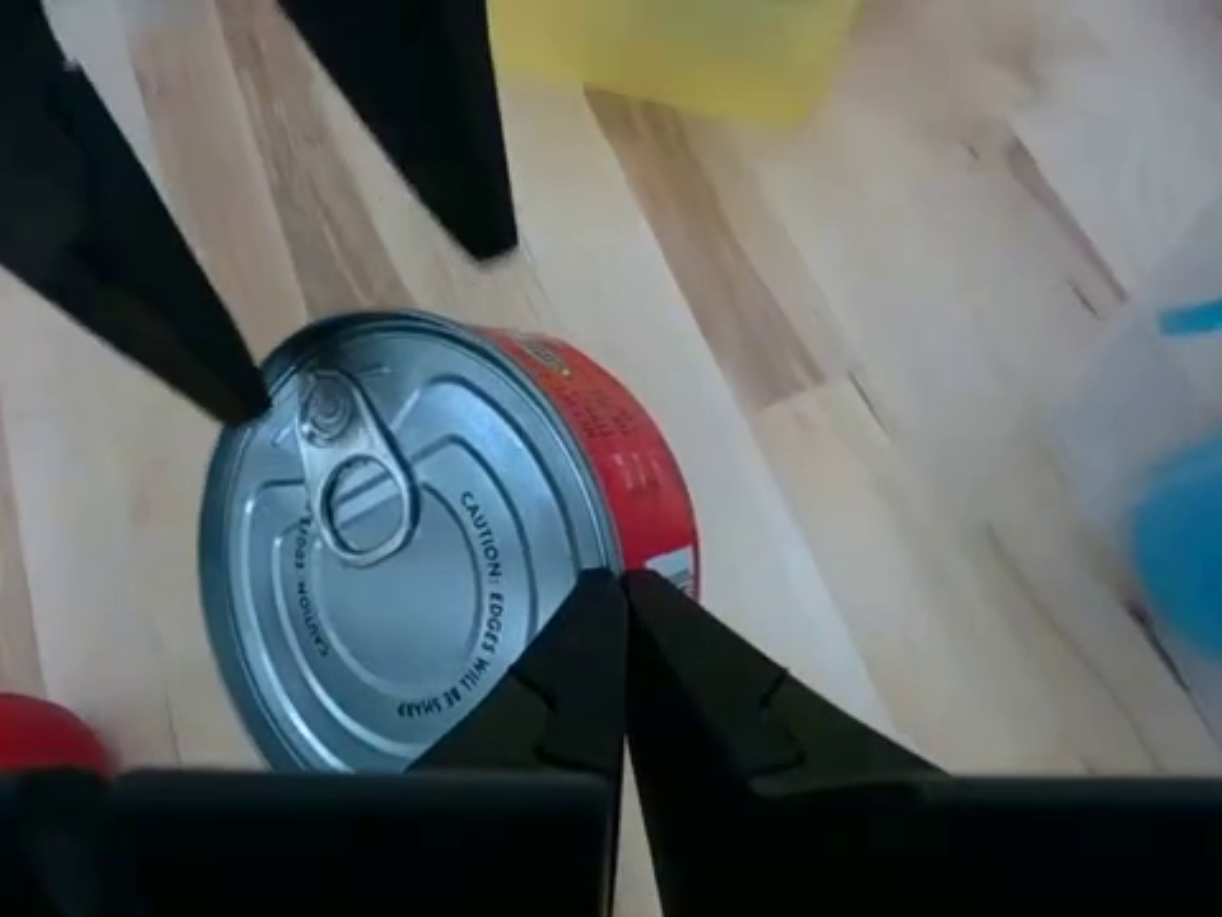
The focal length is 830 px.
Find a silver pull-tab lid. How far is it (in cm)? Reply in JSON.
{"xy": [347, 444], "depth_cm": 13.3}
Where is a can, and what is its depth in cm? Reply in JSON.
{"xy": [449, 475], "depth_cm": 12.6}
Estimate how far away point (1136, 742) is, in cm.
23.4
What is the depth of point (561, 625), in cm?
8.7
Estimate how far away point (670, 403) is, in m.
0.286
